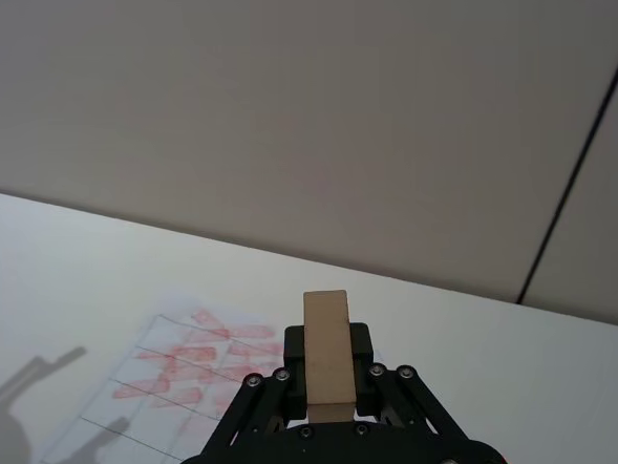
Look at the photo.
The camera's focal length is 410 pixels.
Which sits closer to the camera, the spot at pixel 481,430 or the spot at pixel 29,225, in this frame? spot at pixel 481,430
The stamp at 326,357 or the spot at pixel 63,66: which one is farther away from the camera? spot at pixel 63,66
how far is the stamp at 326,357 from the spot at pixel 63,66 in real life
Use centimeters. Leave out the unit. 40.1
How far does the camera sit from the spot at pixel 142,239, in centimeters? Leave out the unit. 46.3
how far apart the spot at pixel 165,360 and the spot at pixel 408,291
Use centimeters. Leave out the unit. 22.6
Give me the range from the camera to the spot at pixel 408,291. Use centimeters. Leave out the unit. 39.3
Say how far the spot at pixel 442,296 is from the spot at pixel 481,430. Use centimeters. Leave out the unit. 12.4
So how far away from us is the spot at pixel 442,296 in this picture, in centimeters? Leave out the unit. 38.7
